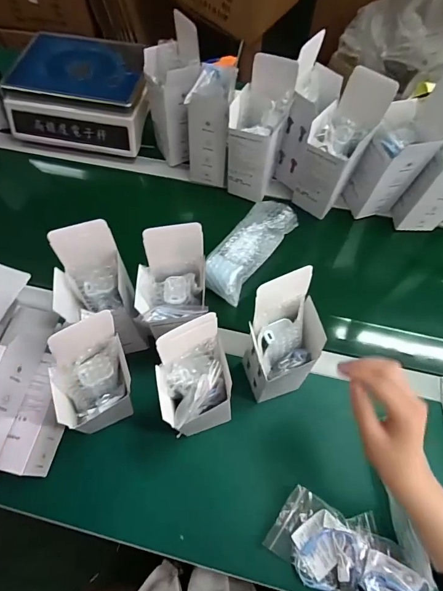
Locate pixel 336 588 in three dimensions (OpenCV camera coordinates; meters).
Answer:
(0.147, 0.378, 0.459)

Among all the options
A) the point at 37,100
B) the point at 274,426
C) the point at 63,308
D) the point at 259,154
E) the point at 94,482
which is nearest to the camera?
the point at 63,308

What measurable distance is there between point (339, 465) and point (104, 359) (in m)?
0.379

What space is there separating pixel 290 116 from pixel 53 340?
53.4 centimetres

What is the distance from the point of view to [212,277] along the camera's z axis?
2.016ft

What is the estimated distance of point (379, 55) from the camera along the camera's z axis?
1.410 m

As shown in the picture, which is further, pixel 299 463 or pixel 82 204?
pixel 82 204

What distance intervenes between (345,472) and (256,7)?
126.7 cm

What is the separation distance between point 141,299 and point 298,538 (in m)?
0.371

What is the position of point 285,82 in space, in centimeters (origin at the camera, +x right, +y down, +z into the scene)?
(9.7, -32.8, 58.4)

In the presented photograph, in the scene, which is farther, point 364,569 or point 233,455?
point 233,455

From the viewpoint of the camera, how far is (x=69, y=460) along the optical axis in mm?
520

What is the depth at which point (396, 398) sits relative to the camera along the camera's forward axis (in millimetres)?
328

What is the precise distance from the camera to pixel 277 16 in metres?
1.168

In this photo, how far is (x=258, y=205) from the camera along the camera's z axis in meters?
0.699

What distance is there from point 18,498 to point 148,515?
0.181 m

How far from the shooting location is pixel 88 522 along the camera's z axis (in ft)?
1.600

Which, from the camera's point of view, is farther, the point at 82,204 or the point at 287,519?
the point at 82,204

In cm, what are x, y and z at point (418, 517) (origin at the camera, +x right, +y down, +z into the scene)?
(17.6, 20.0, 32.8)

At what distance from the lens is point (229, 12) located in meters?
1.132

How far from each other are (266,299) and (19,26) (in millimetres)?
1572

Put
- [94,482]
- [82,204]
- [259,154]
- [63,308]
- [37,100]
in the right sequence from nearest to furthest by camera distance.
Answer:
[63,308], [94,482], [259,154], [37,100], [82,204]

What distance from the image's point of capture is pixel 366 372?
348 mm
